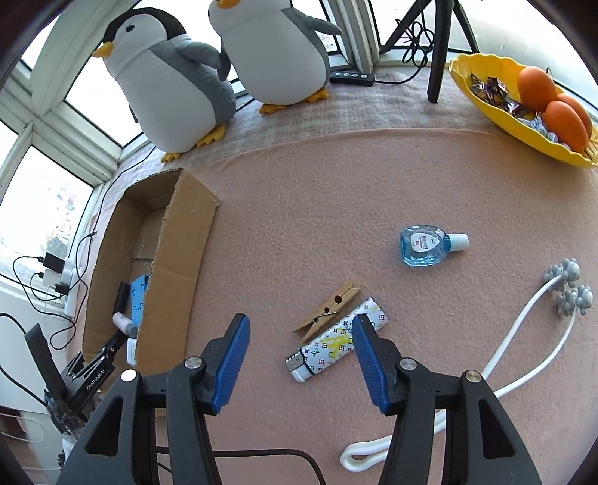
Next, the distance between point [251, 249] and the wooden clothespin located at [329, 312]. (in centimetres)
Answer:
9.7
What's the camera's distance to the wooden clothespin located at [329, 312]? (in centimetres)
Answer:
16.2
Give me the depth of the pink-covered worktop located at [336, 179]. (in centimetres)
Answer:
20.9
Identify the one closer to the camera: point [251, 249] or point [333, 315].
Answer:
point [333, 315]
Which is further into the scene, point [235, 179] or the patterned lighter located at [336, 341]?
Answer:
point [235, 179]
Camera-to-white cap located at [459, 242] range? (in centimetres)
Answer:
14.2
